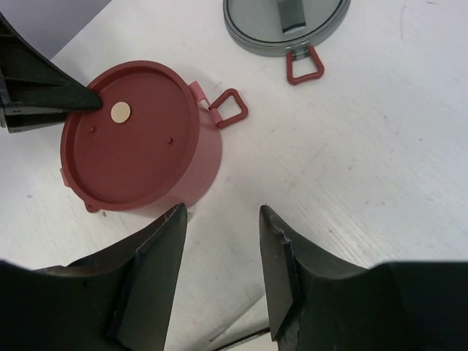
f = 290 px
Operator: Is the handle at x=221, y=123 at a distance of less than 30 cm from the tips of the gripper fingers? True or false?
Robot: True.
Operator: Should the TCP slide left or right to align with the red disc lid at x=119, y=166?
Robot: Left.
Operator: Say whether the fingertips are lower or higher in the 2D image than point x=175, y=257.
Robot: Higher.
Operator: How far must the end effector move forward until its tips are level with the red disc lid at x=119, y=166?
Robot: 9.6 cm.
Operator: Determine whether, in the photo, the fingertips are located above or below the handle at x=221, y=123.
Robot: Below.
